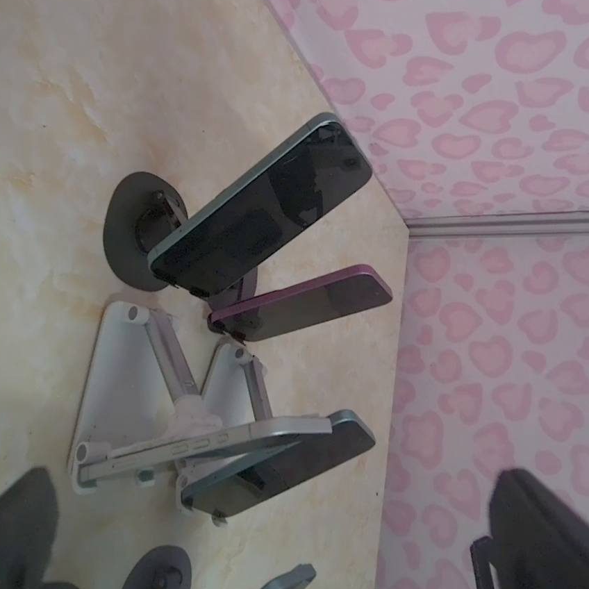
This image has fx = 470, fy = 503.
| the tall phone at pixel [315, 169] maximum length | 6 in |
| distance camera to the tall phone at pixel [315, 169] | 11 in |
